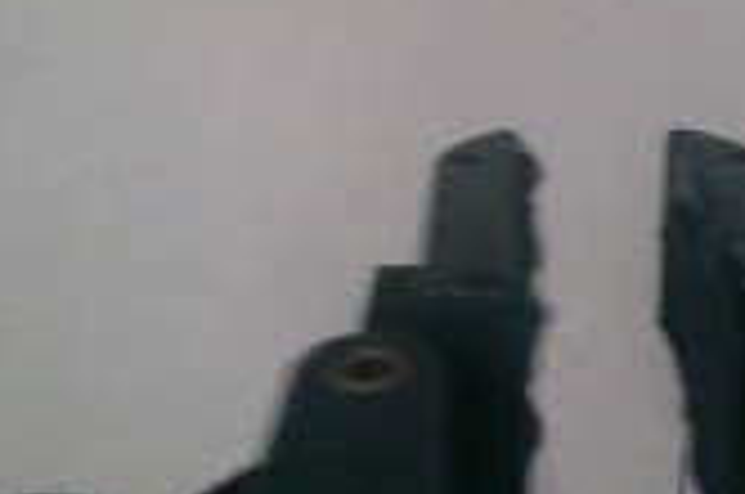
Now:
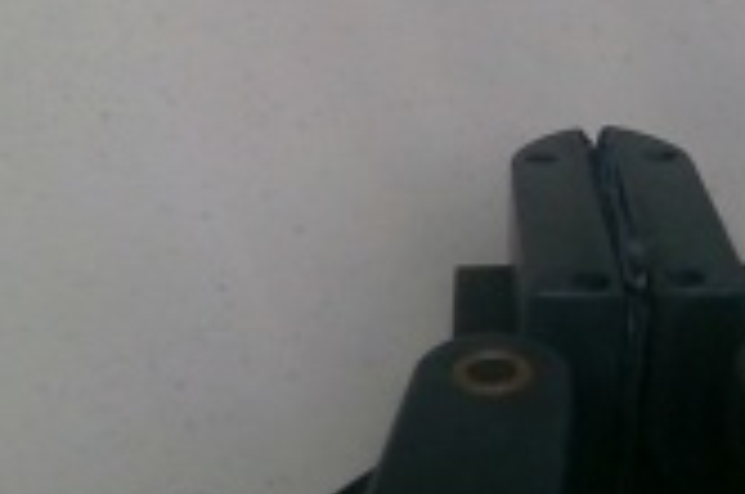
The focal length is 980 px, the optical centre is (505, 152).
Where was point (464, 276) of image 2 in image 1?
on the gripper
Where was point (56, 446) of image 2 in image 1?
hidden
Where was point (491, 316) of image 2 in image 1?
on the gripper
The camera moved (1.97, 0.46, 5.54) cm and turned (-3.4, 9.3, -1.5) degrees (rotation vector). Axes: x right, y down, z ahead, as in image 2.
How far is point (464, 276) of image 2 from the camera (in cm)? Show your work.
Match in image 1: it moves with the camera, so can't triangulate
Depth by eye: about 9.0 cm
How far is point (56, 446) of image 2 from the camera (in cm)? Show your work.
Match in image 1: hidden, so can't triangulate
Depth by eye: about 10.7 cm
